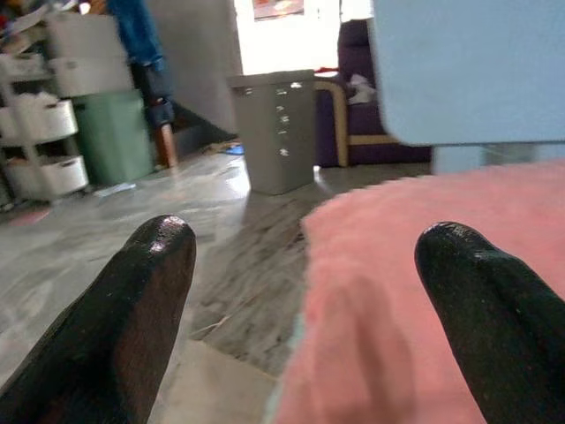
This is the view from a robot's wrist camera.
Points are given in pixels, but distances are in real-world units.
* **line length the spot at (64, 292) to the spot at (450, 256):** 1238 millimetres
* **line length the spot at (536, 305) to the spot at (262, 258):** 1109 millimetres
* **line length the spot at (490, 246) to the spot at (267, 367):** 738 millimetres
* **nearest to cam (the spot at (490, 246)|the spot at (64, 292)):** the spot at (490, 246)
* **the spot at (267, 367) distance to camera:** 743 millimetres
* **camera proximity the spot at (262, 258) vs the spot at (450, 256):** the spot at (450, 256)
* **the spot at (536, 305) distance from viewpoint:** 63 millimetres
